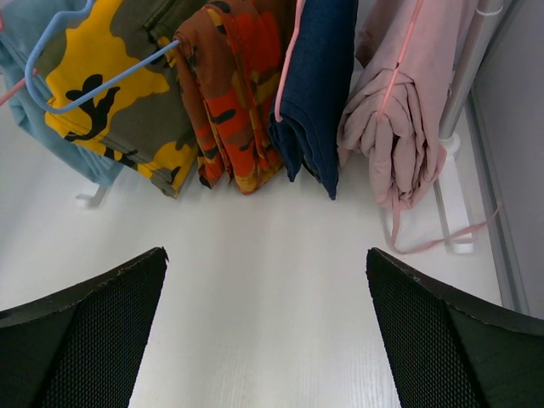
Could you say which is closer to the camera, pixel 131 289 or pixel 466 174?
pixel 131 289

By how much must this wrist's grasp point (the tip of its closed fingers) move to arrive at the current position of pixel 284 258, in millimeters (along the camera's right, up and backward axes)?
(22, -57, -350)

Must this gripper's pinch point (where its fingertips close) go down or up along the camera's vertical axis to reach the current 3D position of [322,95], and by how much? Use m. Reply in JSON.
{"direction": "up", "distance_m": 0.131}

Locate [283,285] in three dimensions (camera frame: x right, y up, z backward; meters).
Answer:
(0.017, -0.113, -0.482)

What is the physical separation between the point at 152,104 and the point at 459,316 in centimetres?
42.1

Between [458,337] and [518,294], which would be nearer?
[458,337]

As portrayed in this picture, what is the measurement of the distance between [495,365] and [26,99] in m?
0.470

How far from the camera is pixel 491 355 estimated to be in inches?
2.58

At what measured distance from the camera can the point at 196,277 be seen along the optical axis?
0.501 meters

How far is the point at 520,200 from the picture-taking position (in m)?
0.484

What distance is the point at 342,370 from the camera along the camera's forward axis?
1.399ft

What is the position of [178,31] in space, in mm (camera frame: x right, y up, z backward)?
(-82, 154, -290)

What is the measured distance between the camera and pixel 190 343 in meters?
0.459

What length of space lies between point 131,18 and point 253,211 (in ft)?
1.001

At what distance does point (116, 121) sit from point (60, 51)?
3.33 inches

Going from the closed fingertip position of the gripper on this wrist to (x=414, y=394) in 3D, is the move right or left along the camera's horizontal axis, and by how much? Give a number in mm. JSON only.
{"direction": "right", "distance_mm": 47}

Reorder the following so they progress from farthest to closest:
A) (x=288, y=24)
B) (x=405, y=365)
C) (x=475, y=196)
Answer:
(x=475, y=196) > (x=288, y=24) > (x=405, y=365)

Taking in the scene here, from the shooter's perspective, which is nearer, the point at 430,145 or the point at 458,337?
the point at 458,337

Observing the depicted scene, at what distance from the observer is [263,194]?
21.69 inches

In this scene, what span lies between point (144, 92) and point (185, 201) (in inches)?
8.06

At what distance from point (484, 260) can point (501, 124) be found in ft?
0.768

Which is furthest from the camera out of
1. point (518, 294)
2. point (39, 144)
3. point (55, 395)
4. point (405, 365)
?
point (39, 144)

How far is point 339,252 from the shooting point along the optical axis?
0.495 meters

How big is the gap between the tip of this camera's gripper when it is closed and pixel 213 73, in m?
0.235

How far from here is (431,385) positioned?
0.090m

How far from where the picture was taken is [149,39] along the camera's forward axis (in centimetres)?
39.2

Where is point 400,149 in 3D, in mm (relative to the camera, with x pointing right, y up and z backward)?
(130, 58, -336)
